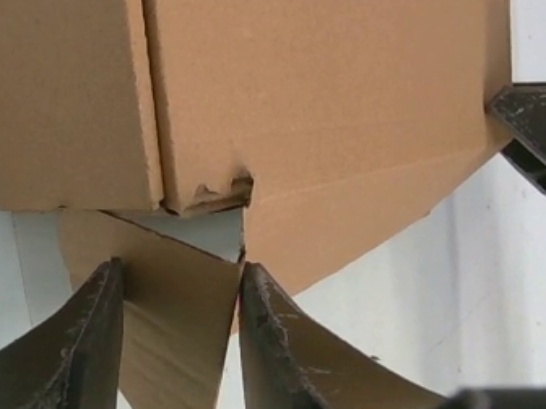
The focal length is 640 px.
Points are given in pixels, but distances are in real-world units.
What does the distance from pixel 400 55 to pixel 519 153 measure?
157 mm

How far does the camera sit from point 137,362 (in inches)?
5.92

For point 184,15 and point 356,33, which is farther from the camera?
point 356,33

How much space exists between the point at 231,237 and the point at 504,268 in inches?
18.47

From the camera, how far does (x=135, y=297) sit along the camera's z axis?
146mm

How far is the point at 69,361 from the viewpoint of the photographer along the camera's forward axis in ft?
0.281

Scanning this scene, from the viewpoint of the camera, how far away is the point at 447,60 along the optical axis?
0.264 meters

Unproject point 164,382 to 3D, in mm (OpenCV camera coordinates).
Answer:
(-25, 41, 145)

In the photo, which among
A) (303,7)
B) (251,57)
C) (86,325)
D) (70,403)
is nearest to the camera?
(70,403)

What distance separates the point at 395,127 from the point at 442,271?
237 millimetres

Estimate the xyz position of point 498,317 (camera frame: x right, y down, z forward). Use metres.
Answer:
(0.181, 0.092, 0.543)

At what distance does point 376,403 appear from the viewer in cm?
7.2

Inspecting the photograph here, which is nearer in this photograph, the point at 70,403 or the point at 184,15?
the point at 70,403

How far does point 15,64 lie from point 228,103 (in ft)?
0.170

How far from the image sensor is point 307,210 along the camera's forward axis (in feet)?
0.599

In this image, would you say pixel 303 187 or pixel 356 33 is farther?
pixel 356 33

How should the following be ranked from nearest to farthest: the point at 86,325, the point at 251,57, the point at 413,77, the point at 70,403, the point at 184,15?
the point at 70,403
the point at 86,325
the point at 184,15
the point at 251,57
the point at 413,77

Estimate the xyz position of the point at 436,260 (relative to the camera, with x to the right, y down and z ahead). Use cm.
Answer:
(10.4, 3.6, 42.9)

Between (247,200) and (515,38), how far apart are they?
19.27 inches

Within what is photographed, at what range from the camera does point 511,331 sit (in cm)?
57.5

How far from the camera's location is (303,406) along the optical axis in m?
0.071

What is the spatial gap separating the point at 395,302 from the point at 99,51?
0.285 meters

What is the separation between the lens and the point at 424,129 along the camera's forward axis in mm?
247
